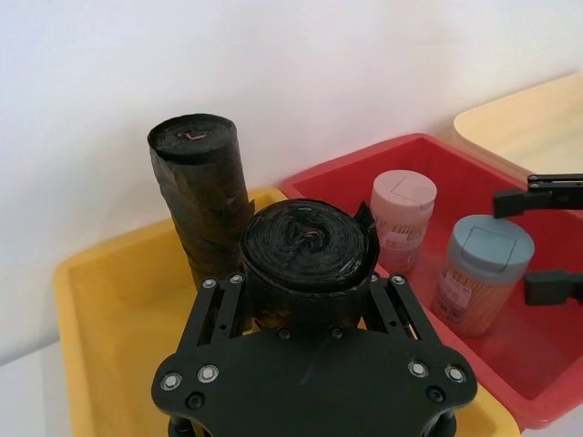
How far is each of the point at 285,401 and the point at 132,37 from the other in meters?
0.223

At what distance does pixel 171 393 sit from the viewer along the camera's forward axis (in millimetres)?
94

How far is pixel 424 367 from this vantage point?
101 millimetres

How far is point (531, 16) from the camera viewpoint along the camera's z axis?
0.390 m

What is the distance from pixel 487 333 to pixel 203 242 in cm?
22.8

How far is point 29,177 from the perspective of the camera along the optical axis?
22.8cm

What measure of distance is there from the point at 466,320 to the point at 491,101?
30.5cm

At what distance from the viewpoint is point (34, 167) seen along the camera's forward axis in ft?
0.741

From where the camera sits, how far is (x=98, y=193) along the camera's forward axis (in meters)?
0.255

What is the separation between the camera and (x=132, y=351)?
0.911 feet

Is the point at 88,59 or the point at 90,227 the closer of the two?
the point at 88,59

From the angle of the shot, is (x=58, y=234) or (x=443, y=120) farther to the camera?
(x=443, y=120)

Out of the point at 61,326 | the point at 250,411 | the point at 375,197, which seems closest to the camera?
the point at 250,411

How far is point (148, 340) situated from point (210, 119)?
0.185 m

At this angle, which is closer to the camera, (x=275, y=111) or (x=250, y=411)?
(x=250, y=411)

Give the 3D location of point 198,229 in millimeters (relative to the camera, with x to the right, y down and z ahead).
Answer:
(-54, 4, 207)

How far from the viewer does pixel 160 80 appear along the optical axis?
0.236m

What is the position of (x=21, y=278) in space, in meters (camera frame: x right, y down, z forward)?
(-0.196, 0.040, 0.258)

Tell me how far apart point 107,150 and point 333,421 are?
0.749 ft

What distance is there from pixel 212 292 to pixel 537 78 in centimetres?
52.6

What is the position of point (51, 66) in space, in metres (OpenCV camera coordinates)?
(-0.138, -0.090, 0.204)

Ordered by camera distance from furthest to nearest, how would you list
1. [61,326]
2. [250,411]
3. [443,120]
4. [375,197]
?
[443,120]
[375,197]
[61,326]
[250,411]

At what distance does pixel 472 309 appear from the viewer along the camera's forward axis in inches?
9.98
